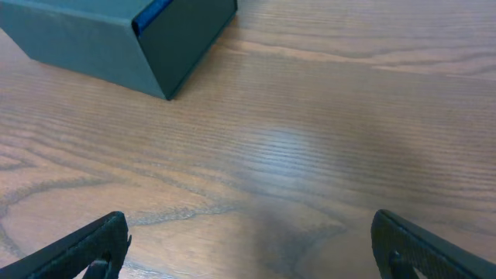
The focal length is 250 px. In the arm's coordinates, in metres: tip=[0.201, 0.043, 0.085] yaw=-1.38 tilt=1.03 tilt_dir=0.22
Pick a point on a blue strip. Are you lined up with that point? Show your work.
Blue strip: pixel (155, 11)
Where the gripper would land if it went straight down: (253, 267)
Error right in the picture ≈ -0.076 m
Error up in the picture ≈ 0.178 m
Picture right, in the arm's axes = (cos(yaw), sin(yaw)) = (cos(-1.38), sin(-1.38)) = (0.190, -0.982)
Picture up, in the arm's axes = (-sin(yaw), cos(yaw)) = (0.982, 0.190)
Move = error right · picture right + error up · picture up = -0.076 · (0.190, -0.982) + 0.178 · (0.982, 0.190) = (0.160, 0.108) m
Target = tip + move = (0.201, 0.043) + (0.160, 0.108) = (0.361, 0.151) m
Length of the move = √(0.160² + 0.108²) = 0.193 m
Lined up (within 0.02 m)? 0.193 ≥ 0.02, so no
